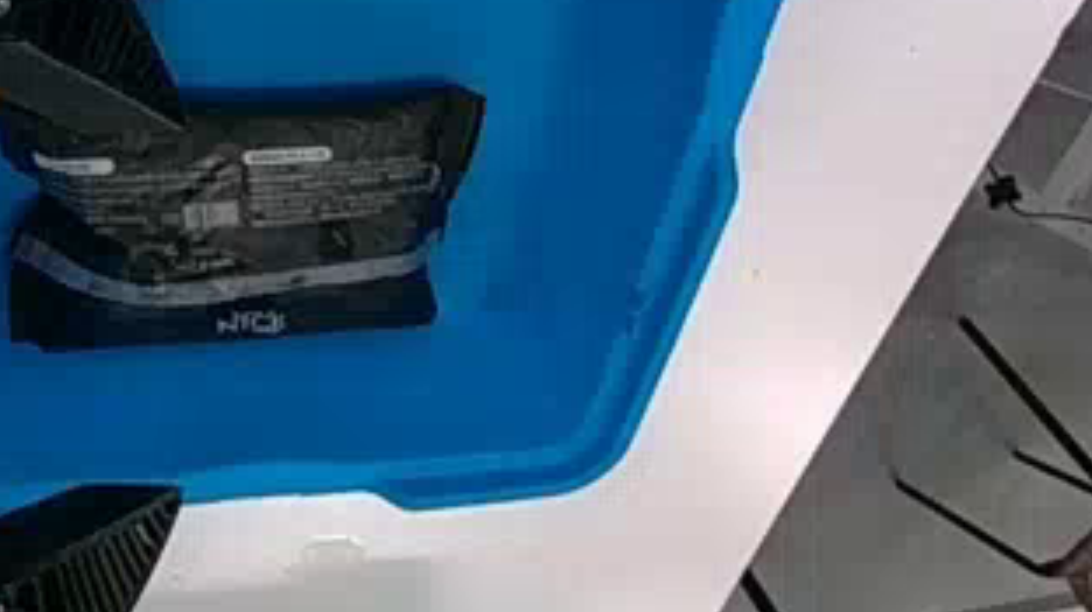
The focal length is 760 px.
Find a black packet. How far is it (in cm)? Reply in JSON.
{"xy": [246, 229], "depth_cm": 21.4}
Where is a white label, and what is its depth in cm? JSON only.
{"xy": [271, 155], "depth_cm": 20.7}
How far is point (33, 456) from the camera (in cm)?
21.7
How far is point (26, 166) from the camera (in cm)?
20.0
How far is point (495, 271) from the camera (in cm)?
28.7
